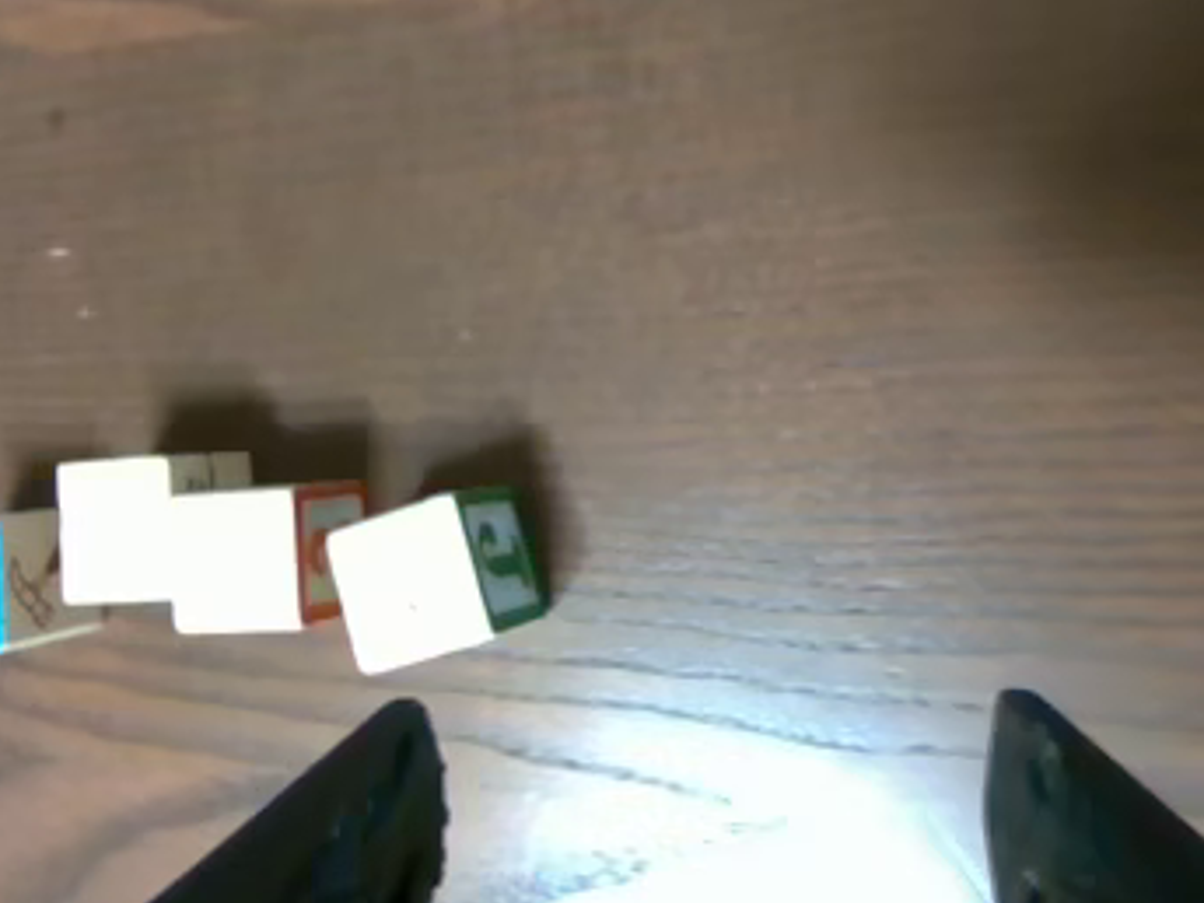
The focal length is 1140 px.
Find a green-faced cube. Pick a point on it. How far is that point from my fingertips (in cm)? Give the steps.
Where the fingertips would meet: at (690, 793), depth ≈ 9.5 cm
Green-faced cube: at (435, 572), depth ≈ 22.5 cm
Ahead = object depth - fingertip depth = 22.5 - 9.5 = 13.0 cm
Right of the fingertips ≈ -5.1 cm
Down from the fingertips ≈ 0.4 cm
Total distance = sqrt(ahead^2 + right^2 + down^2) = sqrt(13.0^2 + (-5.1)^2 + 0.4^2) = 14.0 cm
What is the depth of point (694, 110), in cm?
24.6
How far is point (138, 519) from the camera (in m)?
0.24
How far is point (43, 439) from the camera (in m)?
0.29
